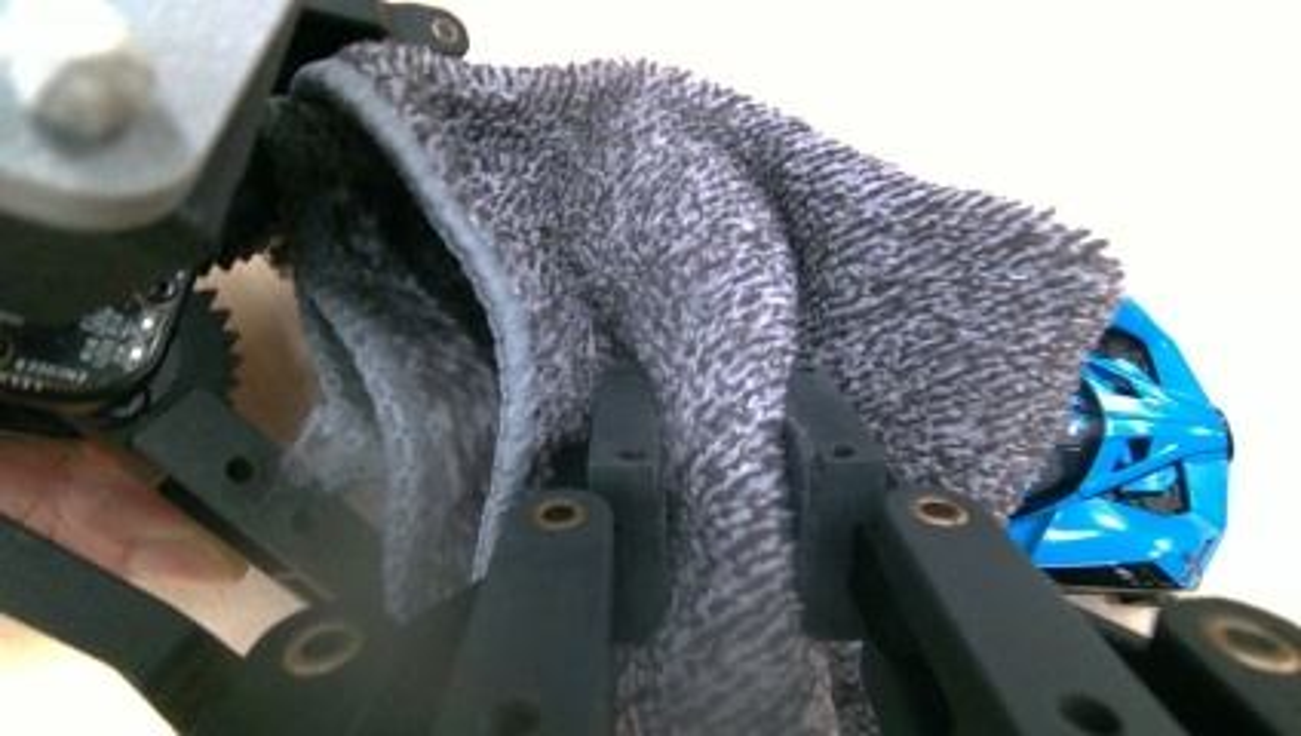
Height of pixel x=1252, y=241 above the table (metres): 0.000
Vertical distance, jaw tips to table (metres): 0.041
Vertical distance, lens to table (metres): 0.148
